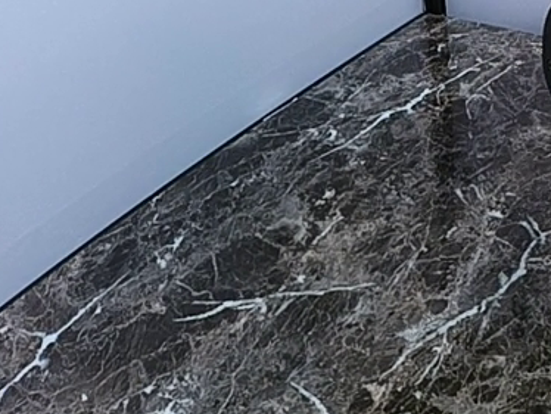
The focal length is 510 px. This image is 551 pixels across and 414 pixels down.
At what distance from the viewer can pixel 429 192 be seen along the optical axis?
46.9 cm

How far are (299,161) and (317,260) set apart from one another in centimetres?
15.2

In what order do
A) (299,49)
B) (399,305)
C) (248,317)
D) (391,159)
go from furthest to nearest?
(299,49) → (391,159) → (248,317) → (399,305)

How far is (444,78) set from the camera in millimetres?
622

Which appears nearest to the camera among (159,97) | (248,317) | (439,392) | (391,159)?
(439,392)

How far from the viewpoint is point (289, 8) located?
64.3 cm

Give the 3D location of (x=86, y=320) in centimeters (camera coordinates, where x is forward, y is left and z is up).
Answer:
(44.8, 17.9, -10.8)

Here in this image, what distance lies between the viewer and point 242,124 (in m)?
0.66

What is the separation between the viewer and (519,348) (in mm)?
324

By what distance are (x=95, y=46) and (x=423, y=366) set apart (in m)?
0.43

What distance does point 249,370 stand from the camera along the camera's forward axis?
0.37m

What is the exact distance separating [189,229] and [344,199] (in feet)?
0.52

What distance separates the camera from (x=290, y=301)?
41.3 centimetres

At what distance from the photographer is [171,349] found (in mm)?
401

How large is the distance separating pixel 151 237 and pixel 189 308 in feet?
0.38

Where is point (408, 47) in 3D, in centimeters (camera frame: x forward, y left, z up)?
(71.4, -19.9, 23.8)

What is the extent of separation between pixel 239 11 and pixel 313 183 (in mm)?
245

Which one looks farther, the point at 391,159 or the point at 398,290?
the point at 391,159

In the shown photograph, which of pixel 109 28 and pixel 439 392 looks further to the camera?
pixel 109 28

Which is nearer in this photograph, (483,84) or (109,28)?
(109,28)

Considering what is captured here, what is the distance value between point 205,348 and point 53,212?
252 millimetres

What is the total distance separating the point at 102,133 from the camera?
53.2 cm

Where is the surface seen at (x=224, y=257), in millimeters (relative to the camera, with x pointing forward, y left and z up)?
(471, 48, -47)
